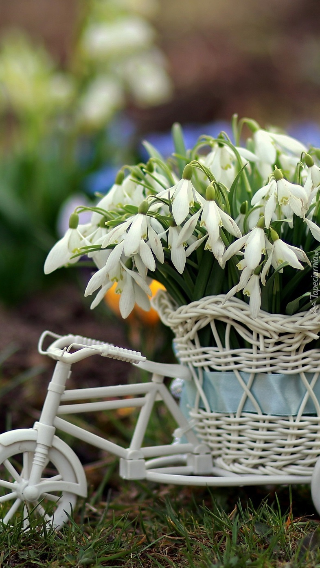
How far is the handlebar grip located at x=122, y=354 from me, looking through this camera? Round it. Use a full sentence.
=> The range from the camera to the handlebar grip located at x=122, y=354 is 44 cm.
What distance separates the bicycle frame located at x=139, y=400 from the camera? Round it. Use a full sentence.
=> In this image, the depth of the bicycle frame located at x=139, y=400 is roughly 47 cm.
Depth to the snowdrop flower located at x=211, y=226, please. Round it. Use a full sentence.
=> The snowdrop flower located at x=211, y=226 has a depth from the camera of 41 cm.
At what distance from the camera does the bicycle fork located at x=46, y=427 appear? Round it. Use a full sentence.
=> The bicycle fork located at x=46, y=427 is at a depth of 45 cm.
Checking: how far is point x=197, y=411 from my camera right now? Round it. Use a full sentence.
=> The camera is separated from point x=197, y=411 by 48 cm.
